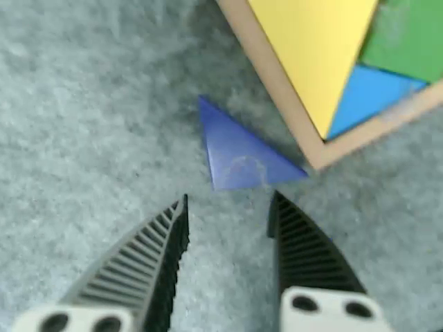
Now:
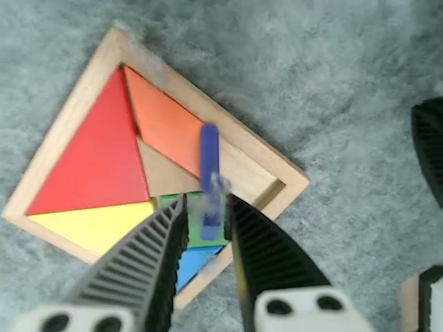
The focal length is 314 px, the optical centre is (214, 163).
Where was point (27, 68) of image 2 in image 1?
out of view
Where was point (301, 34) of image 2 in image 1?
out of view
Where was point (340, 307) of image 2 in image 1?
on the gripper
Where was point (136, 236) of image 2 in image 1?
on the gripper
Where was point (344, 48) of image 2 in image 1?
out of view
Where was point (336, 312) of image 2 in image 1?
on the gripper
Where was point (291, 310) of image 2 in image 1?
on the gripper
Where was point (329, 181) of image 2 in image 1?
out of view
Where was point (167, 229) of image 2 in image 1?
on the gripper
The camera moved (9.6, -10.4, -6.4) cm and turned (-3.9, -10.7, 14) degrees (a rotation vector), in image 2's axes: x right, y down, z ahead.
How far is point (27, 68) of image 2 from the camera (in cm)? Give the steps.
Match in image 1: out of view, so can't triangulate
Depth by eye ≈ 12.9 cm
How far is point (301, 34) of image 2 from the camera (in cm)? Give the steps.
Match in image 1: out of view, so can't triangulate
Depth by eye ≈ 12.1 cm
